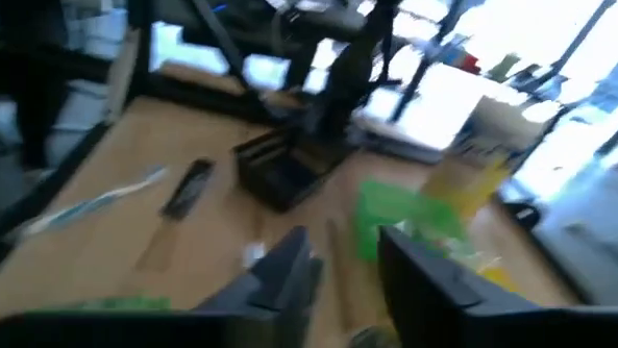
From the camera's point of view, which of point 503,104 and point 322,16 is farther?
point 322,16

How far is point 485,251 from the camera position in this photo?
1.750 ft

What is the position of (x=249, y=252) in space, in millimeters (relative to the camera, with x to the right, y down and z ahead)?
(-67, 89, 382)

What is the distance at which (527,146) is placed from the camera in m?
0.495

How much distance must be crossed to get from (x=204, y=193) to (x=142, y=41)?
26.9cm

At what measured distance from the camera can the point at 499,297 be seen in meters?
0.061

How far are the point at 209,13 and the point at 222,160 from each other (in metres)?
0.255

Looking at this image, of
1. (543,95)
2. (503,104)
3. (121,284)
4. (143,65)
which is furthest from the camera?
(543,95)

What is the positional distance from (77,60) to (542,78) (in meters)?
2.812

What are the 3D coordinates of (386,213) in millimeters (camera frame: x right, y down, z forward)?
(115, 58, 500)

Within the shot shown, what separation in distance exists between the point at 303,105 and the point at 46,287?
0.540 meters

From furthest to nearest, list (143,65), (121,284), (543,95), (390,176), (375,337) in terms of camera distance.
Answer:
(543,95) > (390,176) > (143,65) > (375,337) > (121,284)

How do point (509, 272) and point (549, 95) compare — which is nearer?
point (509, 272)

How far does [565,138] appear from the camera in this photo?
290.4 centimetres

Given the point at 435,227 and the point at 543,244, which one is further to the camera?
the point at 543,244

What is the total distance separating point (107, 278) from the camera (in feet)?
1.012

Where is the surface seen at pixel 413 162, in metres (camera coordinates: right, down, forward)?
(0.219, -0.025, 0.708)

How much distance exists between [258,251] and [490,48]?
12.178 ft

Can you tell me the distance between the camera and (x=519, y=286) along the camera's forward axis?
0.489m

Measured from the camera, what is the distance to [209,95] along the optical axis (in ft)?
2.053

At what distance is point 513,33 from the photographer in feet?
10.667

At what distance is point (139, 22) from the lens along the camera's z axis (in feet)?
1.667

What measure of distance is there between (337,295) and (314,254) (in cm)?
5.9
